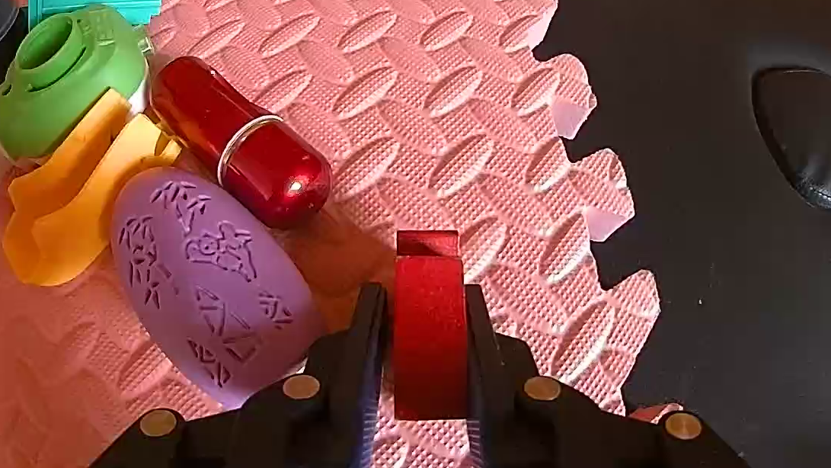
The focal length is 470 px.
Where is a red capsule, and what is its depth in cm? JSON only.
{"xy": [254, 155], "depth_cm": 12.1}
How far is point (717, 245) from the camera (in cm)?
16.5
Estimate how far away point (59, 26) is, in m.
0.121
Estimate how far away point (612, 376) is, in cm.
12.1
